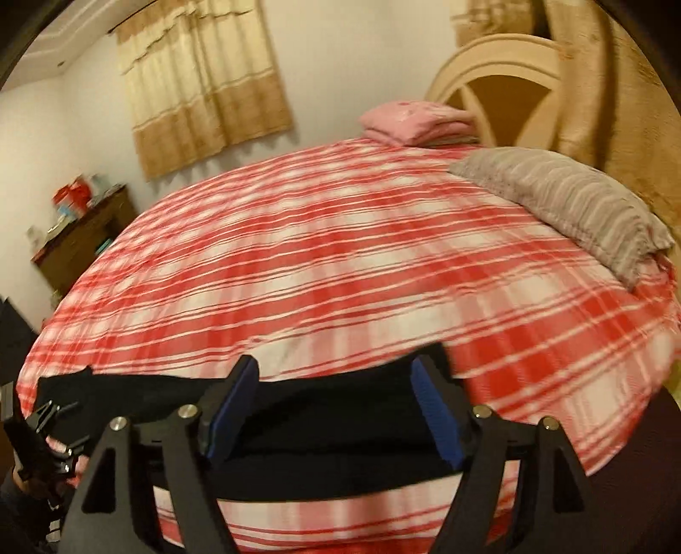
the point at (526, 393) distance from viewpoint - 6.4 inches
closer to viewer the point at (433, 418) vs the point at (144, 382) - the point at (433, 418)
point-to-point distance the point at (526, 393)–the point at (456, 408) - 6.2 inches
the point at (298, 152) z-depth - 51.4 inches
